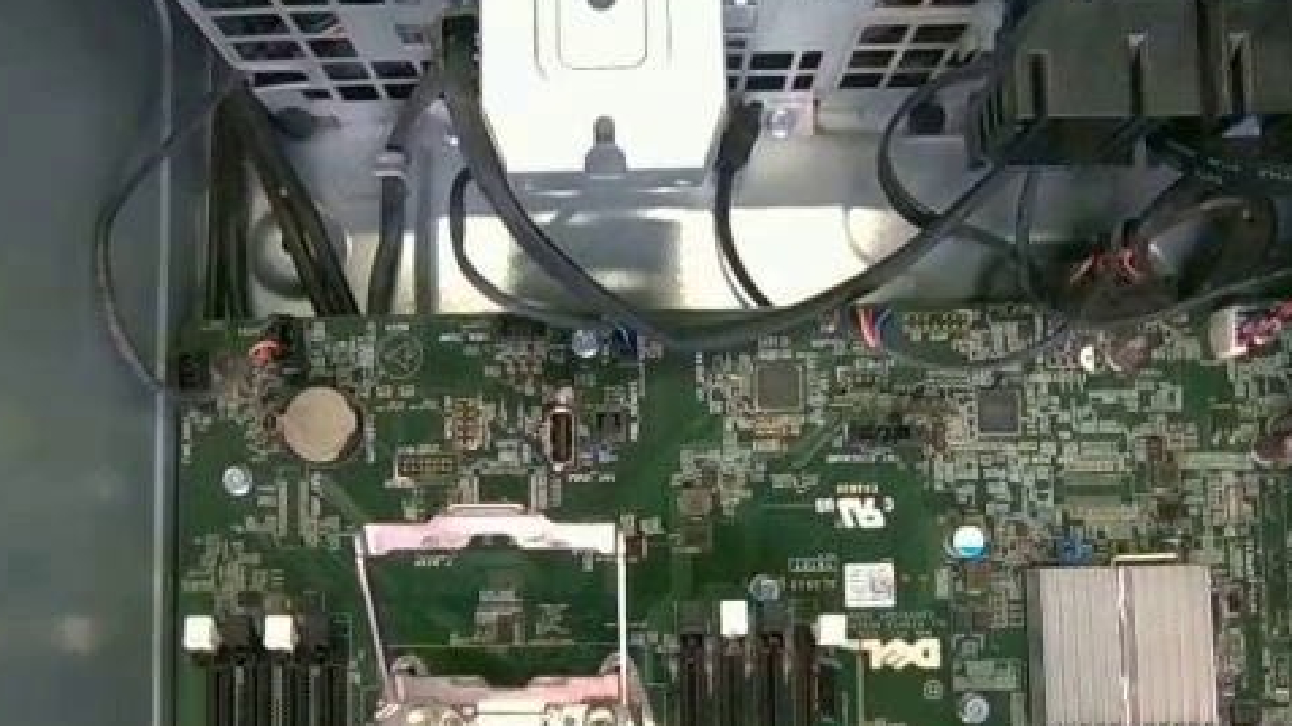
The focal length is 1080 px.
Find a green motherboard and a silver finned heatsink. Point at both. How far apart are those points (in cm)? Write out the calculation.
Green motherboard: pixel (841, 513), depth ≈ 28.6 cm
Silver finned heatsink: pixel (1122, 635), depth ≈ 27.2 cm
Offset in the image plane ≈ 7.6 cm
Depth offset = 28.6 − 27.2 = 1.4 cm
Straight-line distance = √(offset in the image plane² + depth offset²) = √(7.6² + 1.4²) = 7.7 cm
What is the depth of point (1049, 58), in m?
0.217
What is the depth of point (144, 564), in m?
0.277
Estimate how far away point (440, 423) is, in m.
0.290
